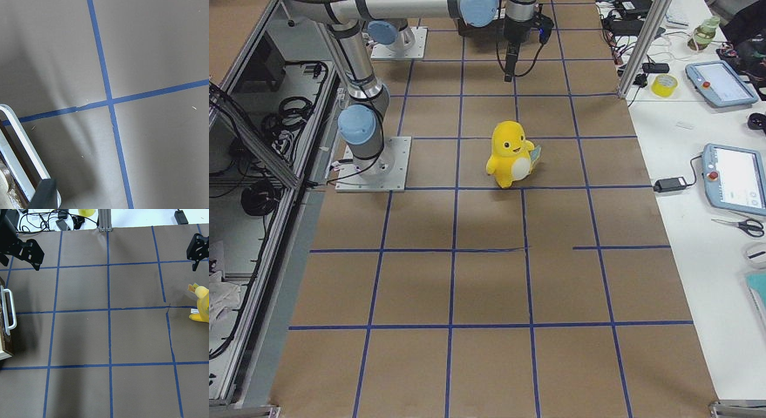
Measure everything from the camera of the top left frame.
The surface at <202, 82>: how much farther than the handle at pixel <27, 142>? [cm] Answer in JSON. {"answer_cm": 12.2}
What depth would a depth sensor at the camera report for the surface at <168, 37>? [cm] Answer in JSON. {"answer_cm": 50.2}
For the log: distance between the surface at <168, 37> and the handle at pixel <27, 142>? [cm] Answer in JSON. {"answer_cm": 29.9}
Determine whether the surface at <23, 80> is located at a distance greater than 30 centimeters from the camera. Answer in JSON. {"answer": true}
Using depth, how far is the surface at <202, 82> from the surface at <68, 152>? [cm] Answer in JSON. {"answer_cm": 27.6}
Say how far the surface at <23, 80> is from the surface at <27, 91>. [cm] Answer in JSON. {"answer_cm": 2.0}
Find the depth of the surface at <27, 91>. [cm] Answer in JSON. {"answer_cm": 53.2}
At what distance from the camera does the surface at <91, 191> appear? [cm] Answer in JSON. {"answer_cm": 53.2}
